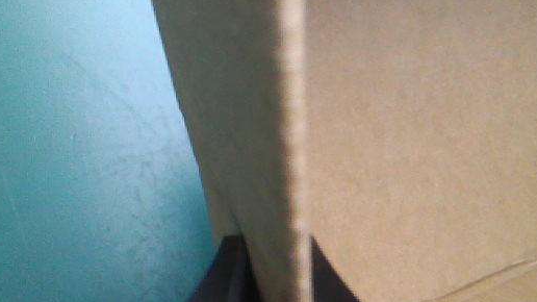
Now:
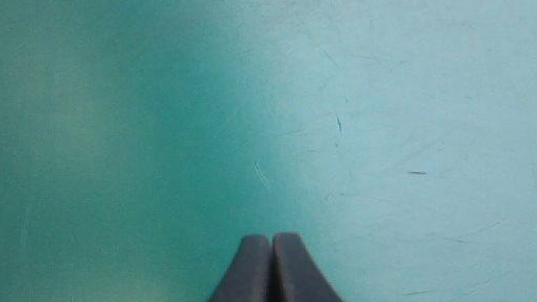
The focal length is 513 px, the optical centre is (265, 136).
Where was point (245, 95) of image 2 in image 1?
out of view
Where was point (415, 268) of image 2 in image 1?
out of view
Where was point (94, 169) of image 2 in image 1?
out of view
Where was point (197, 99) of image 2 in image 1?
out of view
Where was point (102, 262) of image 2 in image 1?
out of view
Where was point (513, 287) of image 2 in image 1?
out of view
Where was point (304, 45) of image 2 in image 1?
out of view
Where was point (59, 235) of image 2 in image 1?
out of view
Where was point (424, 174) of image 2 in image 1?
out of view
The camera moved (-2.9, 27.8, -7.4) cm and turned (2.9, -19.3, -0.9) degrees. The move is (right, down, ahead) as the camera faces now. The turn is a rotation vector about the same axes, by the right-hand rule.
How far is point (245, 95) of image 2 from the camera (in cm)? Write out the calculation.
Same point in image 1: out of view, so can't triangulate
Estimated depth ~ 32.3 cm
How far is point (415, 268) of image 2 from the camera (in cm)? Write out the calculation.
Same point in image 1: out of view, so can't triangulate
Estimated depth ~ 28.3 cm
